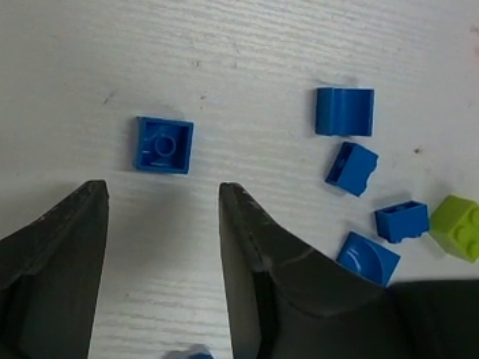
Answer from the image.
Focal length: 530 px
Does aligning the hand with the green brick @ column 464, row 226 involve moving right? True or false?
True.

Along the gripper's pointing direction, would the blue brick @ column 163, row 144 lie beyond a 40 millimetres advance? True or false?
False.

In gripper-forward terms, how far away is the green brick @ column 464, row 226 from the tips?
0.8 centimetres.

